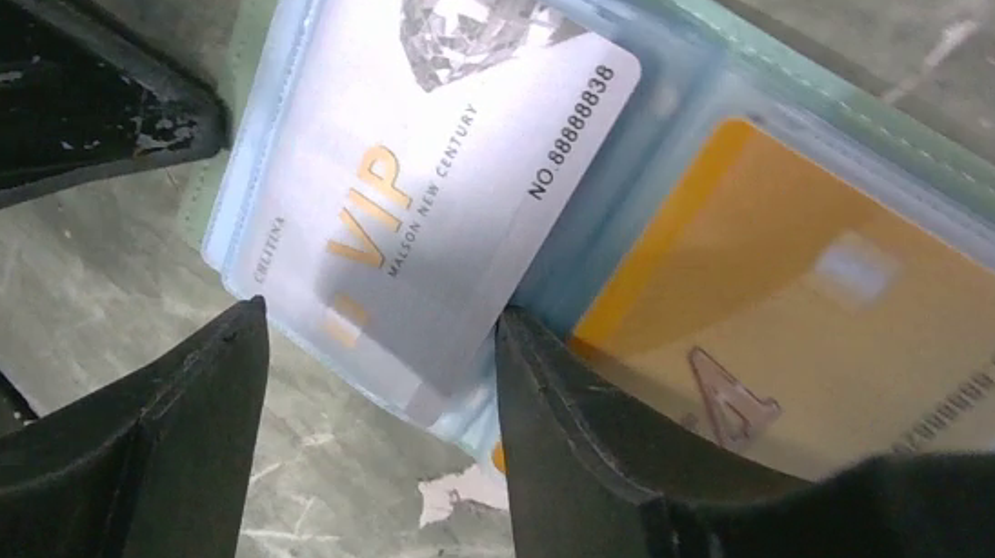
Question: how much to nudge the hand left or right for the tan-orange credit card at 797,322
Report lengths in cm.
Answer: Should be 6.4 centimetres to the right.

